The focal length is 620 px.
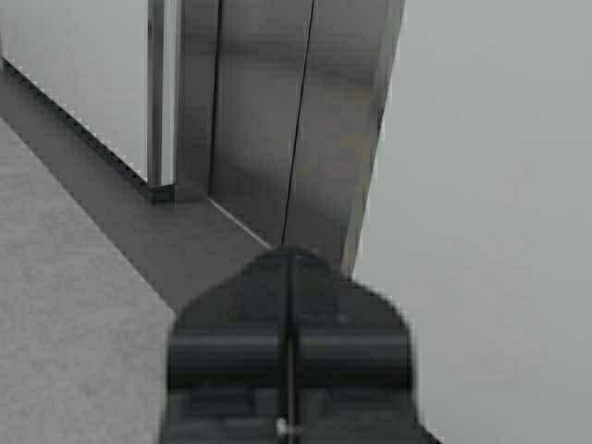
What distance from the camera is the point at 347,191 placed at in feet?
6.456

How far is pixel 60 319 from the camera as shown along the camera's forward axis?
183.0 centimetres

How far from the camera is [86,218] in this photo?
2.375 metres

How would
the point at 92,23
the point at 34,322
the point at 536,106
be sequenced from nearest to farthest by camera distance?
the point at 536,106 < the point at 34,322 < the point at 92,23

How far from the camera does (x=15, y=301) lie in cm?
186.5

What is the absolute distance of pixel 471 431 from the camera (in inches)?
56.56

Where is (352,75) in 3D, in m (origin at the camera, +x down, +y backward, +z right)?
(-0.486, -1.847, 0.172)

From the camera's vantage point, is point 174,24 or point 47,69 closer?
point 174,24

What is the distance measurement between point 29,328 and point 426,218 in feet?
3.858

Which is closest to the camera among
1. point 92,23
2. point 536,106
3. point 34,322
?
point 536,106

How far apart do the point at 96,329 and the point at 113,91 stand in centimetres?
122.3

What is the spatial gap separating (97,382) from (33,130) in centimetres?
180.3

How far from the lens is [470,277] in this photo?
1352 mm

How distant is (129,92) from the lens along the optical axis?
2.506 meters

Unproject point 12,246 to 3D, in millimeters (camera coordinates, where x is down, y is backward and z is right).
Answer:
(37, -2112, -979)

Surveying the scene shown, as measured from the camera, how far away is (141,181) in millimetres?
2596

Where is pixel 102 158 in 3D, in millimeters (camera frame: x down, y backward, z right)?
(-362, -2857, -905)

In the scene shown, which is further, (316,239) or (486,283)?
(316,239)

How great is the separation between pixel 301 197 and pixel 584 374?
1.195 meters

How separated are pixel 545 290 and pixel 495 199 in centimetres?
20.9

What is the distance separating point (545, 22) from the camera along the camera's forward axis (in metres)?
1.106

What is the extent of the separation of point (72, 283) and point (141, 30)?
998mm

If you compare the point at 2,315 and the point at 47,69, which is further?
the point at 47,69
